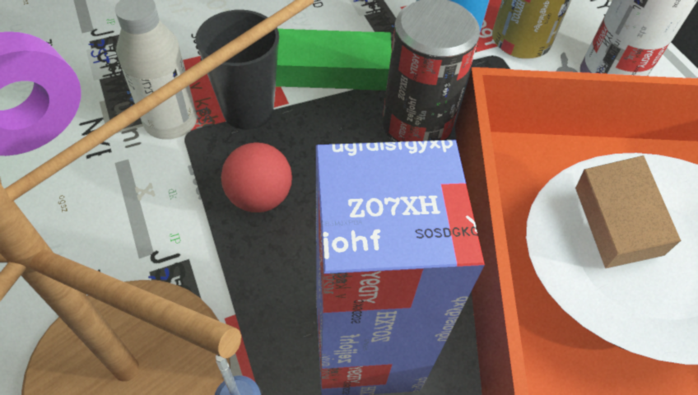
By my estimate, the box located at column 389, row 262 is 26 centimeters from the camera.
Comparing how far the block located at column 333, row 59 and the ball located at column 256, row 177 are from the camera, the farther is the block.
From the viewpoint of this photo, pixel column 295, row 146 is 54 centimeters away.
Pixel column 616, row 204 and pixel column 544, row 181 differ in depth, and the closer of them is pixel column 616, row 204.
Going straight from the block located at column 333, row 59 to the ball located at column 256, row 177 covers 17 centimeters.
Pixel column 327, row 311 sits 29 centimeters from the camera.
Comparing pixel column 109, row 46 with pixel column 270, row 47, the object at greater depth is pixel column 109, row 46.
The distance separating pixel column 295, row 146 and the box located at column 389, row 262 is roughly 30 centimeters.
